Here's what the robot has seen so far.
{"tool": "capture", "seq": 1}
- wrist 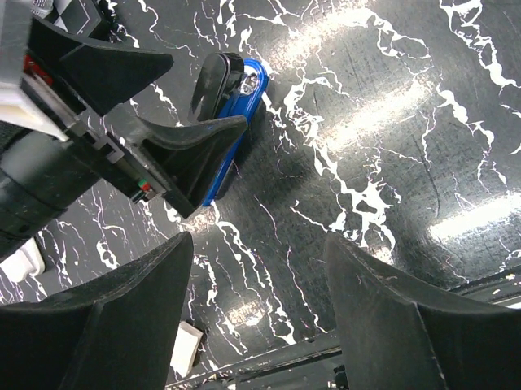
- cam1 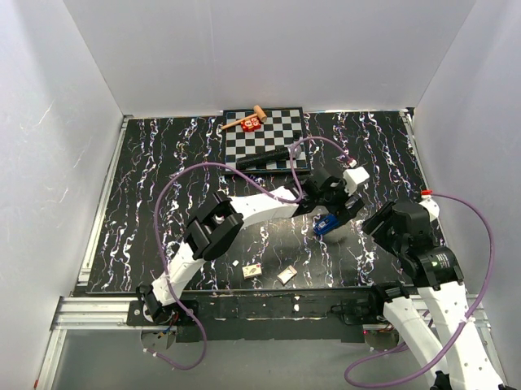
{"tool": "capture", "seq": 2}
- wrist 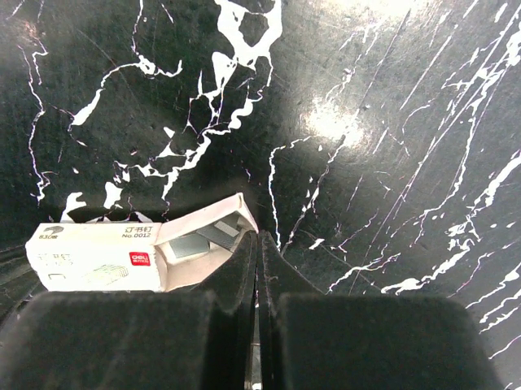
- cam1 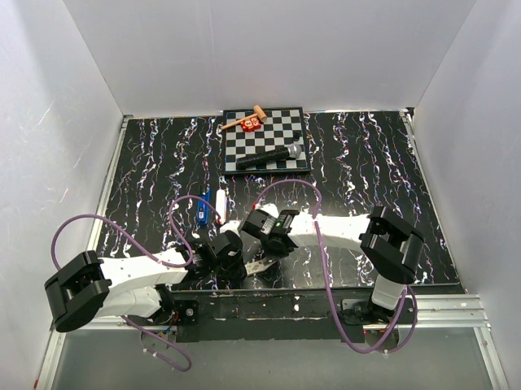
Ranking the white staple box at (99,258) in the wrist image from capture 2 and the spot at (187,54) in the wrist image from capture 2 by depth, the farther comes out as the white staple box at (99,258) in the wrist image from capture 2.
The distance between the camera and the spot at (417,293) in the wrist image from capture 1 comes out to 7.8 centimetres.
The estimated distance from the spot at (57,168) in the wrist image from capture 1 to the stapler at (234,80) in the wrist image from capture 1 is 14.9 centimetres.
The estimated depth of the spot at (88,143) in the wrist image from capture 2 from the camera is 13.0 centimetres.
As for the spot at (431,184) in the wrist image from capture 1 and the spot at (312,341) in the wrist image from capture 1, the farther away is the spot at (312,341) in the wrist image from capture 1.
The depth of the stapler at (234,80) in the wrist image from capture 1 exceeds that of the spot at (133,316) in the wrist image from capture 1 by 18.0 centimetres.
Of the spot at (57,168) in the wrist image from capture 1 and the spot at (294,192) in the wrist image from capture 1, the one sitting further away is the spot at (294,192) in the wrist image from capture 1.
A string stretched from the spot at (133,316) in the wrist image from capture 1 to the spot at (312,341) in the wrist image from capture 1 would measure 26.6 centimetres.
